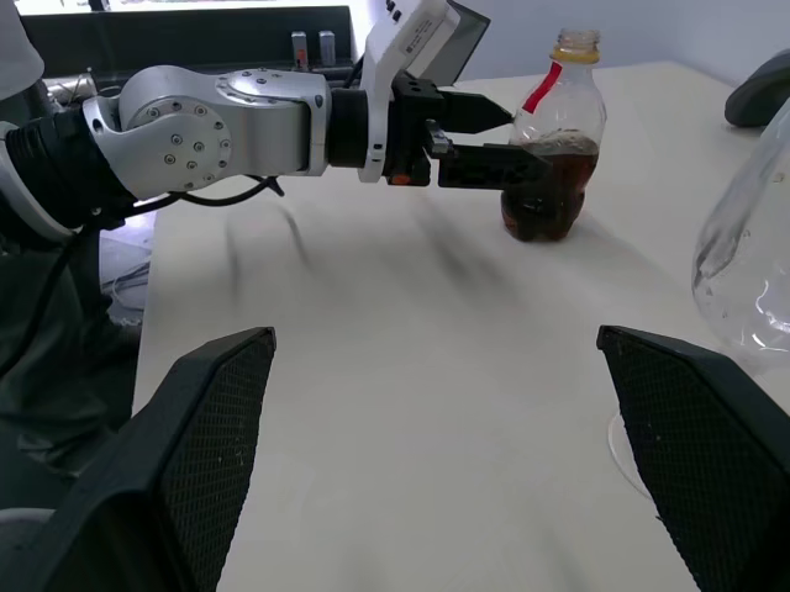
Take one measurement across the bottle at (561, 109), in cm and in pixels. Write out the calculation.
True span ≈ 14.8 cm
Opposite edges: (535, 239), (578, 31)
Apparent span = √((578 − 535)² + (239 − 31)²) = 212 px
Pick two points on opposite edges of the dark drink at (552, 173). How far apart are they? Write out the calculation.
True span ≈ 9.0 cm
Opposite edges: (525, 240), (570, 131)
Apparent span = √((570 − 525)² + (240 − 131)²) = 118 px
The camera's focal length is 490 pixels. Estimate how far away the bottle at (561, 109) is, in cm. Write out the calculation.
Distance = focal length × true span / apparent span = 490 × 14.8 / 212 = 34.2 cm
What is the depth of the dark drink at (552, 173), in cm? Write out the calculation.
Distance = focal length × true span / apparent span = 490 × 9.0 / 118 = 37.4 cm
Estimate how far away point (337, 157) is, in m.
0.314
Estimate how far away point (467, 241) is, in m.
0.395
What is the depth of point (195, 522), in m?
0.063
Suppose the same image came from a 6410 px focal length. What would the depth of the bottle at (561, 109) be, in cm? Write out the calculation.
Distance = focal length × true span / apparent span = 6410 × 14.8 / 212 = 447.5 cm
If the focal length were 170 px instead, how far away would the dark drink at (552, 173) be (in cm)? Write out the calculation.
Distance = focal length × true span / apparent span = 170 × 9.0 / 118 = 13.0 cm
